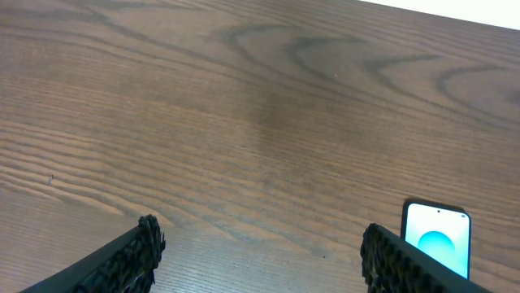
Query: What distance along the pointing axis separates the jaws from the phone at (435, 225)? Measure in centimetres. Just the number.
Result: 16.0
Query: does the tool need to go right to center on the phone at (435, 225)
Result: yes
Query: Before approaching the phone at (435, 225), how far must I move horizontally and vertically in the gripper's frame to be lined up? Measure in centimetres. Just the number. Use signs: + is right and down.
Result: (20.0, 14.0)
